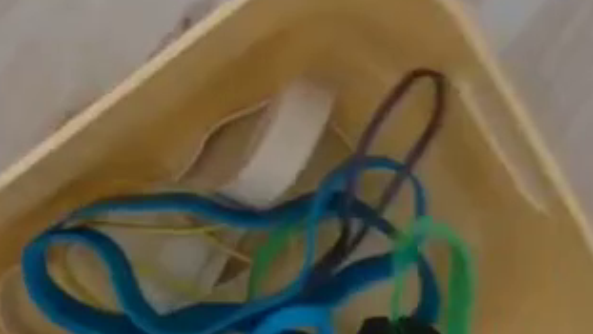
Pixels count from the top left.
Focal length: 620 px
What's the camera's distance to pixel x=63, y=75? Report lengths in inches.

9.3 in

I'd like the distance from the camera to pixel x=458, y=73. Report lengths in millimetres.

174 mm

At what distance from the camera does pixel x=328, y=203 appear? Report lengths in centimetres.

22.3 cm

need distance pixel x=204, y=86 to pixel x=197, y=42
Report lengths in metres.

0.063 m

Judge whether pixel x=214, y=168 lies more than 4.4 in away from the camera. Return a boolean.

true

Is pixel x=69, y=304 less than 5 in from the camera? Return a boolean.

false

